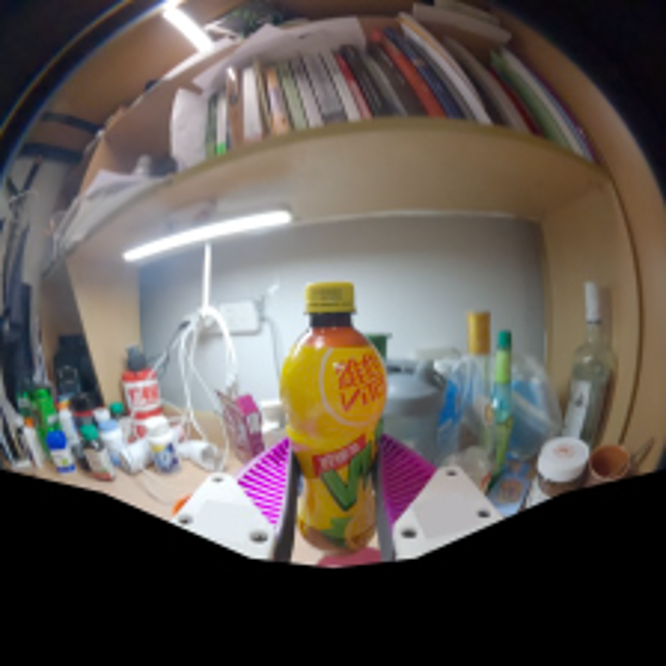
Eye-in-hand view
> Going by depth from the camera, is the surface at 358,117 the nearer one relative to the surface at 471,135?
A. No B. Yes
A
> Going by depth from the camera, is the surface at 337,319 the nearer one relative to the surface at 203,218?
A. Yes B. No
A
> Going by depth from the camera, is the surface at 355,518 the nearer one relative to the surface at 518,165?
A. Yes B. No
A
